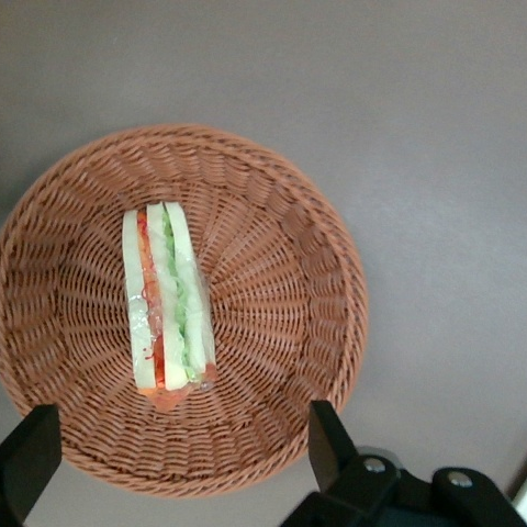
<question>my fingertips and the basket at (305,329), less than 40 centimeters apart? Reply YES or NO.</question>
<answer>YES.</answer>
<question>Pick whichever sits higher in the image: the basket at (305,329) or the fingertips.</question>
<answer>The basket at (305,329).</answer>
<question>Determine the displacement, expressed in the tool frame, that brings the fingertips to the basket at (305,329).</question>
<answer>Right by 6.7 centimeters, down by 3.5 centimeters and forward by 20.5 centimeters.</answer>
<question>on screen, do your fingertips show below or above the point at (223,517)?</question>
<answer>Above.</answer>
